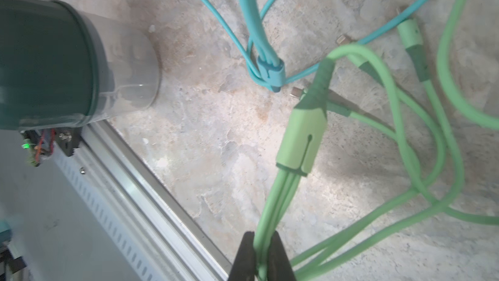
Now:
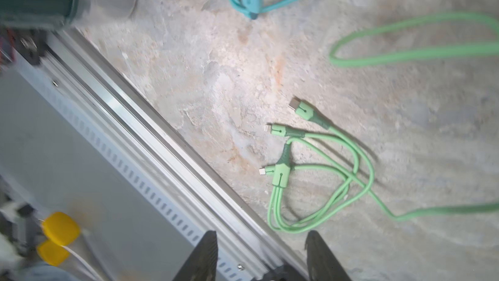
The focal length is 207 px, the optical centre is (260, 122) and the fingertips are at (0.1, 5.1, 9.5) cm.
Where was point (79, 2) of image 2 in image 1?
[99, 99]
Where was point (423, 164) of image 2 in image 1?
out of view
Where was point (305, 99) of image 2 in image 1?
[344, 181]
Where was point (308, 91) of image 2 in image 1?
[347, 171]
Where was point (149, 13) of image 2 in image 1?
[169, 99]
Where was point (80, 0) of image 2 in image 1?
[100, 97]
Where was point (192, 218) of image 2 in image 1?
out of view
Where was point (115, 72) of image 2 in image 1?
[136, 157]
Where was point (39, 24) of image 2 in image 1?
[60, 124]
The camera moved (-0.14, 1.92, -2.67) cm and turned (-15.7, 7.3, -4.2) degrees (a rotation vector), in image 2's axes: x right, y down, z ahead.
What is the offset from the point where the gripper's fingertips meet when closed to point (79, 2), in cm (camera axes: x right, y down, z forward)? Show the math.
Match in image 1: (99, 99)
Lens distortion: small
With the camera's turn undone = (99, 99) rotated by (15.7, -7.3, 4.2) degrees = (39, 15)
Shift in x = 39 - 79 = -40 px
Pixels from centre = 39 - 260 = -221 px
Depth = (focal length · move right - pixels from centre · move ahead) / shift = (207 · (-0.14) - (-221) · (-2.67)) / (-40) = (-28.98 - 590.07) / (-40) = -619.05 / (-40) = 15.5 cm
Right of the camera ≈ -13.5 cm
Down from the camera ≈ -8.4 cm
Offset = (right, down, depth) - fingertips = (-13.5, -8.4, 15.5) - (0.1, 5.1, 9.5) = (-13.6, -13.5, 6.0) cm
Would the fingertips close on that exact spot? no
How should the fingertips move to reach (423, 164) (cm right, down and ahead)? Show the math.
Match in image 1: out of view, so can't triangulate
Depth ≈ 17.0 cm
Right of the camera ≈ 13.6 cm
Down from the camera ≈ 3.2 cm
Offset = (right, down, depth) - fingertips = (13.6, 3.2, 17.0) - (0.1, 5.1, 9.5) = (13.5, -1.9, 7.5) cm
Would the fingertips close on that exact spot? no
